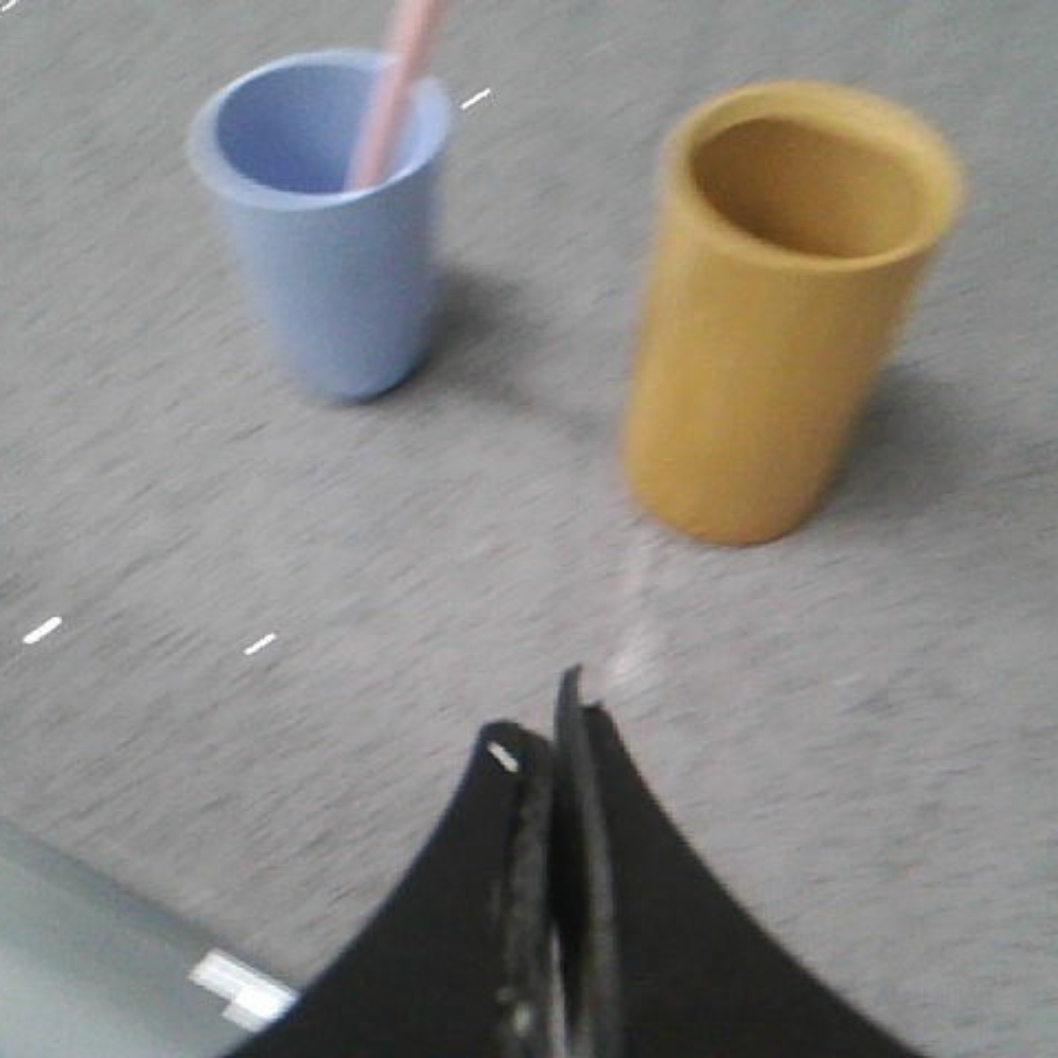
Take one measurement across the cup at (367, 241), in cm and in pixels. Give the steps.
True size ~ 11.7 cm
Edge pixels: (288, 57), (419, 363)
Size in pixels = sqrt((419 - 288)**2 + (363 - 57)**2) = 333 px
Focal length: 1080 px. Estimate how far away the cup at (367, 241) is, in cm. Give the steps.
Distance from the camera = focal length * true size / size in pixels = 1080 * 11.7 / 333 = 37.9 cm
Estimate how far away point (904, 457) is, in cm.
41.7
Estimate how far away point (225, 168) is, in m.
0.36
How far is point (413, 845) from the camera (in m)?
0.33
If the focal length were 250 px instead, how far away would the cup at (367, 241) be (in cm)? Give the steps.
Distance from the camera = focal length * true size / size in pixels = 250 * 11.7 / 333 = 8.8 cm
